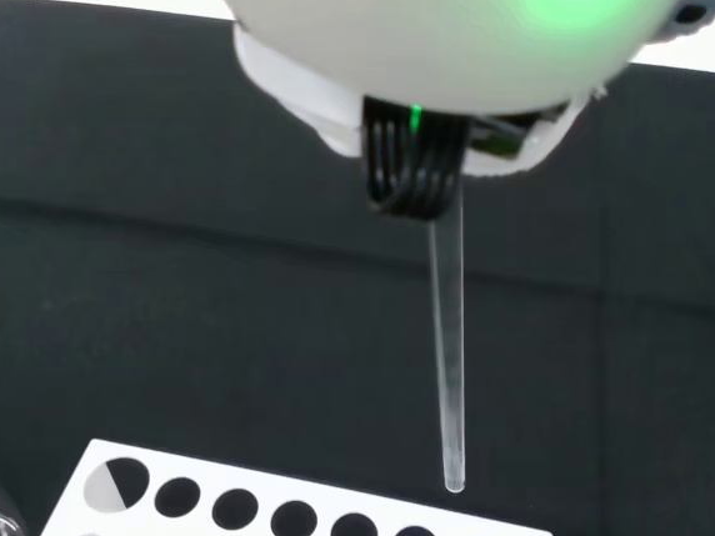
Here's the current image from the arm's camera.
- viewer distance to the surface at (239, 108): 75 centimetres.
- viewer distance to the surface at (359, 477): 47 centimetres.
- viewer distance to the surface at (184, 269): 59 centimetres.
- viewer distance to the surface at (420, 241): 62 centimetres.
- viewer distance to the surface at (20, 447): 48 centimetres.
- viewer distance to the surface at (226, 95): 76 centimetres.
